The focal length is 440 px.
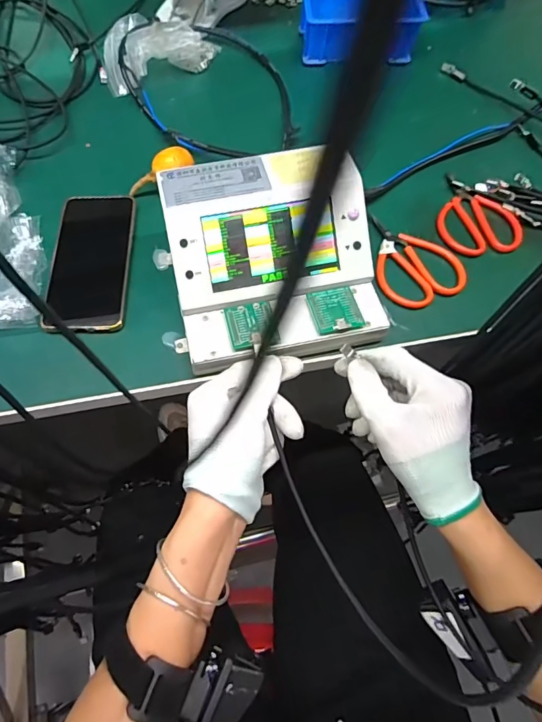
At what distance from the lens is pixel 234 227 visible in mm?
364

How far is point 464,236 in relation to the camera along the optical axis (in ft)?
1.505

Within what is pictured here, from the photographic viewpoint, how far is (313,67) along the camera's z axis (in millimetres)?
580

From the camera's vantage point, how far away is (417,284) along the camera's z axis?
0.431 meters

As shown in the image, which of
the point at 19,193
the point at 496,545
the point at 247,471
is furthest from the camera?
the point at 19,193

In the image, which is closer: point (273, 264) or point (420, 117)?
point (273, 264)

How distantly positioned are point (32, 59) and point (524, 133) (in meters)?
0.617

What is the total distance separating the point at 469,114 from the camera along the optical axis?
0.557 m

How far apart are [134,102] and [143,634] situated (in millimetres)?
553

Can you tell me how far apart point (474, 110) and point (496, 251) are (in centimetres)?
22.1

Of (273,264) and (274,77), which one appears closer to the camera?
(273,264)

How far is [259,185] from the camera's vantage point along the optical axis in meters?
0.363

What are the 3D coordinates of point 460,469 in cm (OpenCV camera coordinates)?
(13.6, 8.0, 34.7)

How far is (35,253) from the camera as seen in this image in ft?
1.340

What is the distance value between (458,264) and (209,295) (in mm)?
240

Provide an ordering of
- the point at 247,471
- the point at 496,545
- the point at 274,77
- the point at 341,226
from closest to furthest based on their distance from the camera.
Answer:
the point at 247,471
the point at 496,545
the point at 341,226
the point at 274,77

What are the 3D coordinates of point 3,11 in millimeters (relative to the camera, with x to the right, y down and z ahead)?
(-387, -502, 576)

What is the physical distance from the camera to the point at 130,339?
409mm

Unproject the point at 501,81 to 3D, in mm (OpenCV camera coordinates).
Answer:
(269, -336, 561)

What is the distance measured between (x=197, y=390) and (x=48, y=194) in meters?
0.305

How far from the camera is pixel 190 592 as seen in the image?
0.899 feet

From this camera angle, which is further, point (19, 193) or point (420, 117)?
point (420, 117)

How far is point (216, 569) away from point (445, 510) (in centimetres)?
17.2
